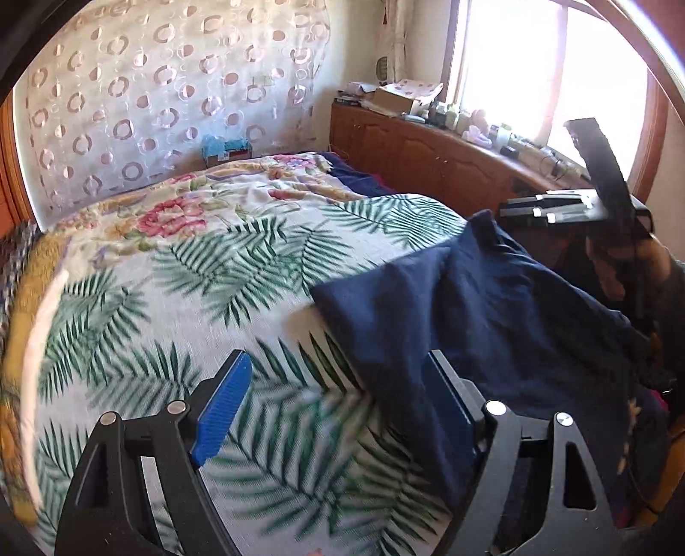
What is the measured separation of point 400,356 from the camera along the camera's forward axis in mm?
156

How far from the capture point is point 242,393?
9.9 cm

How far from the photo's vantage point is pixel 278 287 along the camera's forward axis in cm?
21.8

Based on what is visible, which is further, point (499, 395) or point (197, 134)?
point (197, 134)

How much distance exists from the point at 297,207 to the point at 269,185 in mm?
206

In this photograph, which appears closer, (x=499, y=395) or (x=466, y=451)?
(x=466, y=451)

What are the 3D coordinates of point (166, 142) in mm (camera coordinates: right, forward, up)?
(-1105, 1272, 952)

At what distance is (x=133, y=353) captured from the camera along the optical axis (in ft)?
0.497

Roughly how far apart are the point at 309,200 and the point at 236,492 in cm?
87.9

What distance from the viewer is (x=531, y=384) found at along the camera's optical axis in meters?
0.160

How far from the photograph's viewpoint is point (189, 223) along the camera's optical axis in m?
0.729

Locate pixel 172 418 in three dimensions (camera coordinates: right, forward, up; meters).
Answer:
(-0.050, 0.062, -0.040)

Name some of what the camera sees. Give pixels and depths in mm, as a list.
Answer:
- dark navy garment (492,308): 206 mm
- palm-leaf bed cover (214,300): 200 mm
- wooden cabinet (428,150): 1259 mm
- floral blanket (223,193): 874 mm

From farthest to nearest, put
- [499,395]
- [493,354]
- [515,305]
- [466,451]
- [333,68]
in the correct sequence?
[333,68], [515,305], [493,354], [499,395], [466,451]

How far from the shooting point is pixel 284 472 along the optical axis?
118mm

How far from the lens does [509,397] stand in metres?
0.155

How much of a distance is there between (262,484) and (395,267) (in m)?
0.179

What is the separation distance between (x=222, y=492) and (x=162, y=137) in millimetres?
1890
